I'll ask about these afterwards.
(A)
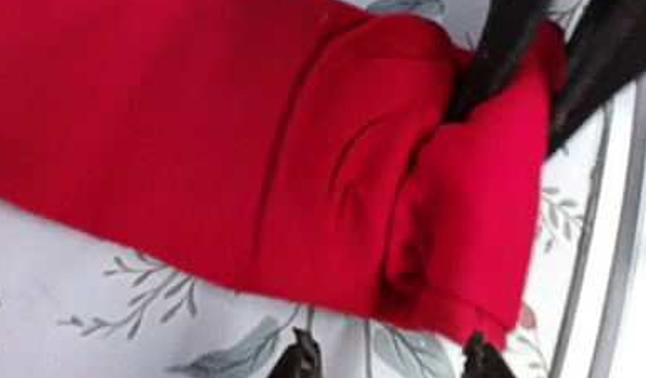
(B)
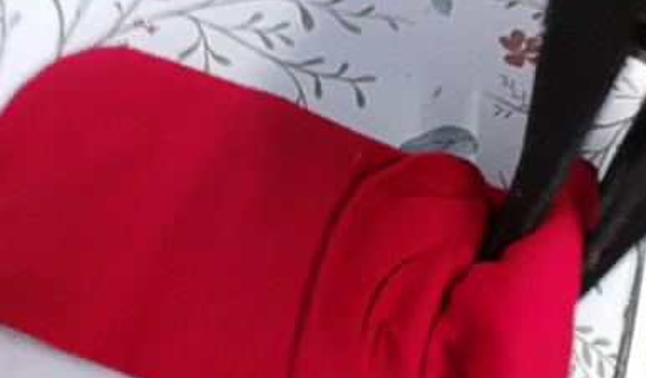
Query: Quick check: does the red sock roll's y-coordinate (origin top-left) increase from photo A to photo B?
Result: yes
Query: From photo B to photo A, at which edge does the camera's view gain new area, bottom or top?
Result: bottom
